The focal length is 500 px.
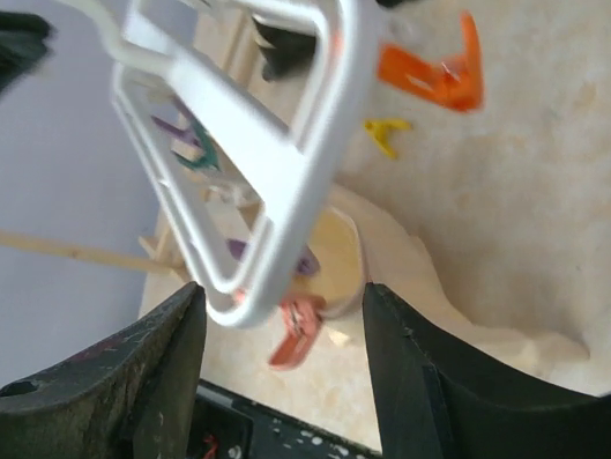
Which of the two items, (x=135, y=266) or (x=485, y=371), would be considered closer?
(x=485, y=371)

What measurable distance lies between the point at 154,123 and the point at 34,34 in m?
0.106

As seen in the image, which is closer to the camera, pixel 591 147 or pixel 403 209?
pixel 591 147

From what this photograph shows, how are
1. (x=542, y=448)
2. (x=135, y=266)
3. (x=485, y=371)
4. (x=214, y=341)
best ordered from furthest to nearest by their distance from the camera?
(x=135, y=266), (x=214, y=341), (x=485, y=371), (x=542, y=448)

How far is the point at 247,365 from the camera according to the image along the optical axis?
22.31 inches

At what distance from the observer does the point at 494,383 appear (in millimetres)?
75

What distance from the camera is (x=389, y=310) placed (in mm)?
116

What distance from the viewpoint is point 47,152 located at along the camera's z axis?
2.545 ft

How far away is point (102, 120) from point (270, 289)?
76.4 cm

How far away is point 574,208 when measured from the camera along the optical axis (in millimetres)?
334

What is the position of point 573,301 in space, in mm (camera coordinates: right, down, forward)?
(172, 46, 322)

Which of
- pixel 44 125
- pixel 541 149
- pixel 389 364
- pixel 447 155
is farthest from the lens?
pixel 44 125

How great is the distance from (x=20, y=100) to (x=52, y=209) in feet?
0.570

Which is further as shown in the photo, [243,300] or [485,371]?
[243,300]

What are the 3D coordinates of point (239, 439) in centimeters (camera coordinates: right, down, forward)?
(-7.1, 22.6, 53.7)

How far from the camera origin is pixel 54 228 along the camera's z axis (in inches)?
30.67

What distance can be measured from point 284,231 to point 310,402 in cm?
35.9

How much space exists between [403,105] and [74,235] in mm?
581

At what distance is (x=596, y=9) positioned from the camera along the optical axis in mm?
349

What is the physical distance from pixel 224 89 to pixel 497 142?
0.807 ft

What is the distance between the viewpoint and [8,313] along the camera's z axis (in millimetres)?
735

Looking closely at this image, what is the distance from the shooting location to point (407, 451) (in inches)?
3.79

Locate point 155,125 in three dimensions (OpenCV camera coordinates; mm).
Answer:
(-104, -72, 344)
